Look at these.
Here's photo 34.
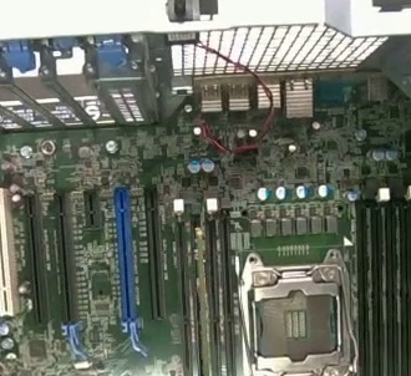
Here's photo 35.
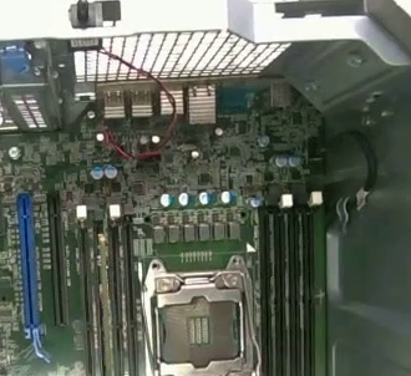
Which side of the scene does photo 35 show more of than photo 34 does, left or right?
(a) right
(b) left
a

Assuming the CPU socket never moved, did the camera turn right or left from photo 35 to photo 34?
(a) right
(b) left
b

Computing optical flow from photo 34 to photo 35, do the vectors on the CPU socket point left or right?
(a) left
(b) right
a

